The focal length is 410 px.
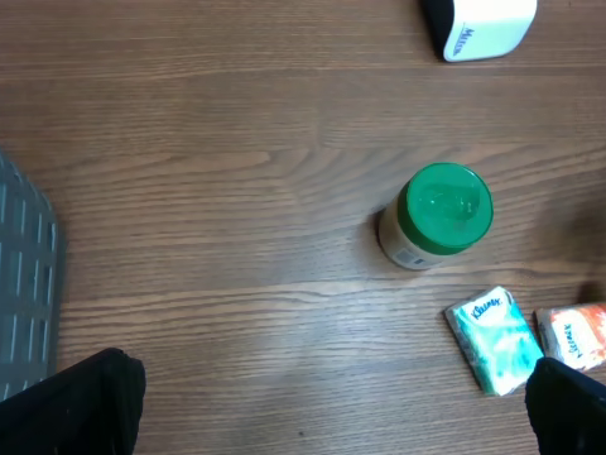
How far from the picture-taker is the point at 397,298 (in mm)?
348

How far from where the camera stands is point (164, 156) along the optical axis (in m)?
0.373

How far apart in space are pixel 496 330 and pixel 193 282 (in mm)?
248

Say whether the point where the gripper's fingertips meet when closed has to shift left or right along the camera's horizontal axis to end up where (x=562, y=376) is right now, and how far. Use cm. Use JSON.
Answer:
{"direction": "right", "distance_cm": 4.7}

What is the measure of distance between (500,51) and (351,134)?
18.9 centimetres

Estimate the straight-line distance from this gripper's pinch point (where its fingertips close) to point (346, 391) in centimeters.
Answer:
25.1

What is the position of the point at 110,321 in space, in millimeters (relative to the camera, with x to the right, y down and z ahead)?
(-150, 74, 331)

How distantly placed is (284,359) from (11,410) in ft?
0.903

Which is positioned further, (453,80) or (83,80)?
(453,80)

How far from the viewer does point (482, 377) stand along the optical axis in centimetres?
31.6

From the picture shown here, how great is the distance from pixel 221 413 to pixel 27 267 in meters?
0.169

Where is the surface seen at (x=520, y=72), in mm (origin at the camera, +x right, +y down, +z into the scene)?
(236, -167, 425)

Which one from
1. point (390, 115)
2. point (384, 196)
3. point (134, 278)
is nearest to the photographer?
point (134, 278)

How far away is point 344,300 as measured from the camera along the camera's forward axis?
34.5cm

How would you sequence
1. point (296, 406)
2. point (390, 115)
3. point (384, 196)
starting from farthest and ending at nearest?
1. point (390, 115)
2. point (384, 196)
3. point (296, 406)

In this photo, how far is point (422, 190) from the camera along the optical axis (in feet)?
0.938

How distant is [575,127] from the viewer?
41.0 cm

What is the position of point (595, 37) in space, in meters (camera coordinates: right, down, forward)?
(0.338, -0.220, 0.447)

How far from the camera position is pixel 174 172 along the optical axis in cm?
36.9

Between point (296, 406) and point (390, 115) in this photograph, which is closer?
point (296, 406)

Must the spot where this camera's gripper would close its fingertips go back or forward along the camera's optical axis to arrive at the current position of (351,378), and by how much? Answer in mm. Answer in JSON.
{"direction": "forward", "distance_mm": 233}

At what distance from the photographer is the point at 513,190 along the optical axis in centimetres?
38.4

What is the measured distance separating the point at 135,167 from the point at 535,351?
1.214 ft

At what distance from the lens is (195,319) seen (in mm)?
335

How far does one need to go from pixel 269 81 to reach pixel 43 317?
10.77 inches

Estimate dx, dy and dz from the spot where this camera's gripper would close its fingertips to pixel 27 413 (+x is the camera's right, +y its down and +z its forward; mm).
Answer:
(-49, -5, -28)

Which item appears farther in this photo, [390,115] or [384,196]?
[390,115]
